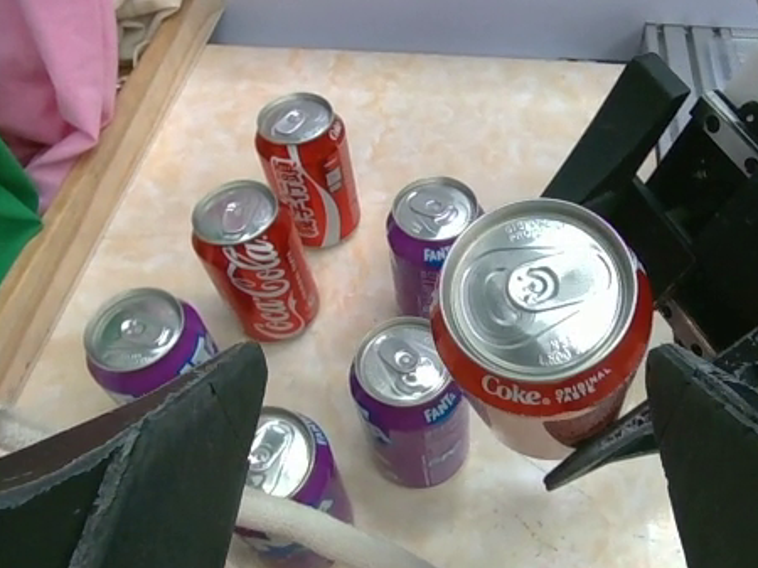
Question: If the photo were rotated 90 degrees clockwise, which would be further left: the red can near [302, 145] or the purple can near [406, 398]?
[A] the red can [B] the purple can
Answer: B

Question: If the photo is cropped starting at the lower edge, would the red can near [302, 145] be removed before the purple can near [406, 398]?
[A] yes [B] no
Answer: B

